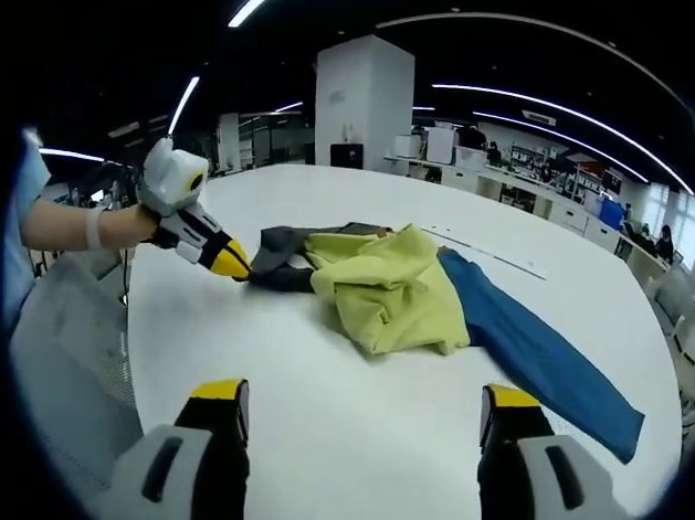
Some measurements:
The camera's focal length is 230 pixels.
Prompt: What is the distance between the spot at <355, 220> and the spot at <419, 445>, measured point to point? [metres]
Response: 0.454

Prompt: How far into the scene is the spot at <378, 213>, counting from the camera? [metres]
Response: 0.558

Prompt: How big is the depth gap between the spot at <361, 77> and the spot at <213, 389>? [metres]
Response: 2.156

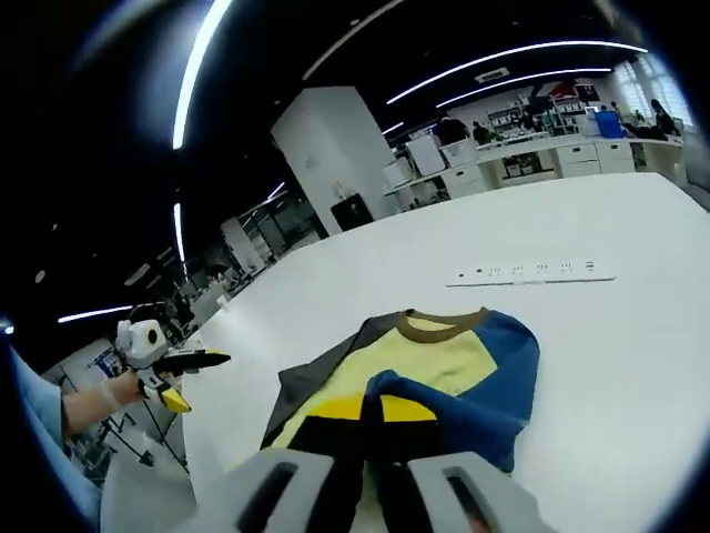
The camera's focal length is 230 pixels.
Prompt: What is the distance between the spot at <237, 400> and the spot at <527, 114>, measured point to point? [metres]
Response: 6.347

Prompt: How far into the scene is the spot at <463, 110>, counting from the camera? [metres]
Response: 4.317

